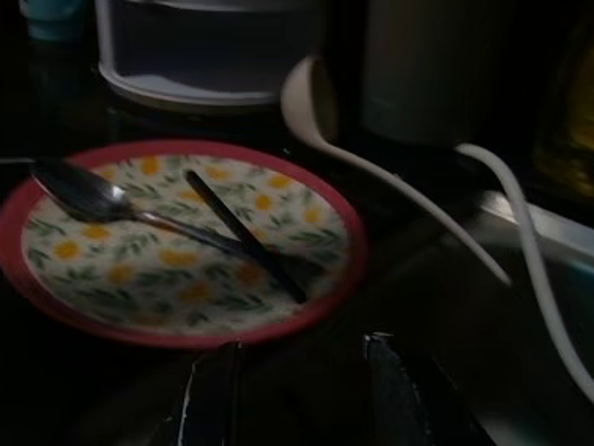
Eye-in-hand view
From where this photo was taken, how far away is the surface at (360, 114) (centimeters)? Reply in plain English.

Looking through the camera, the surface at (360, 114) is about 55.9 centimeters away.

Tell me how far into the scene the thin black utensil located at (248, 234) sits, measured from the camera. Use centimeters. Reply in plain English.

In camera coordinates, the thin black utensil located at (248, 234) has a depth of 36.4 centimeters.

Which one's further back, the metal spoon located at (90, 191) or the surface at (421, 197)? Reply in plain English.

In terms of distance to the camera, between the metal spoon located at (90, 191) and the surface at (421, 197) the larger belongs to the surface at (421, 197).

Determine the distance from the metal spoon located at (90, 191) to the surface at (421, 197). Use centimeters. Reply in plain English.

The distance from the metal spoon located at (90, 191) to the surface at (421, 197) is 21.5 centimeters.

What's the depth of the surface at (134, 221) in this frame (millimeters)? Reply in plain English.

The surface at (134, 221) has a depth from the camera of 374 millimeters.

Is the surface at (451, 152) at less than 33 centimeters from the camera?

no

